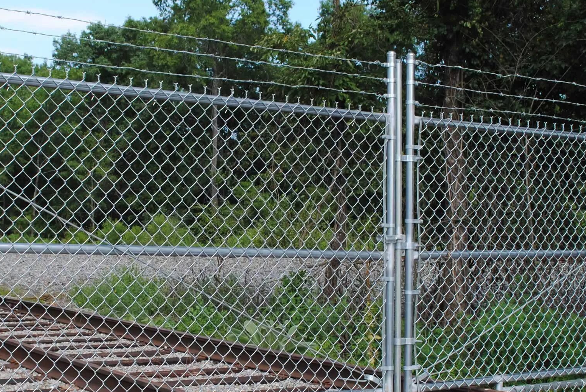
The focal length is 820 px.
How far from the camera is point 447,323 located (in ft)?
27.4

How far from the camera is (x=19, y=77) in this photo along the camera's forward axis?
412 centimetres

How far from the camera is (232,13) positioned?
4776 centimetres

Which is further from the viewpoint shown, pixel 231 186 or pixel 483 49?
pixel 483 49

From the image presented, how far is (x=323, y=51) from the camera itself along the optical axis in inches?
576

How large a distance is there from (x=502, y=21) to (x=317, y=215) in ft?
24.7

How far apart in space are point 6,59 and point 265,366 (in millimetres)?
11931

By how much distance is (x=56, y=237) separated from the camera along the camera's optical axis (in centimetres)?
454

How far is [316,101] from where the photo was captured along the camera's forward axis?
14.4m

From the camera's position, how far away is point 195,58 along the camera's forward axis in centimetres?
3691

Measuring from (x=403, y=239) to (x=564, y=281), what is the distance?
5423 mm

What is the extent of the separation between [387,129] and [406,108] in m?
0.35

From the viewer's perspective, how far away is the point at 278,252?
4.92 meters

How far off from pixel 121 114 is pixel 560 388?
4345 mm

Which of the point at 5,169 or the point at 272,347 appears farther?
the point at 272,347

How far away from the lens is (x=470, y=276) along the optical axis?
8.13m

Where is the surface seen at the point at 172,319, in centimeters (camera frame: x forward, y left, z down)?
(1121, 167, 171)

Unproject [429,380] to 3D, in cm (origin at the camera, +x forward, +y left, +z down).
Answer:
(561, -92, 126)

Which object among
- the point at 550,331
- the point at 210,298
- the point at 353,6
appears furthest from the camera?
the point at 353,6

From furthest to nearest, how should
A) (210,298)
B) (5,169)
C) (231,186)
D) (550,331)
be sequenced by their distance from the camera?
1. (231,186)
2. (550,331)
3. (210,298)
4. (5,169)

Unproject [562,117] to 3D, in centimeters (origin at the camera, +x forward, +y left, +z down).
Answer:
(1434, -449, -130)

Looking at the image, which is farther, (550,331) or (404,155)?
(550,331)

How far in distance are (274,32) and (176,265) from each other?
9.80 meters
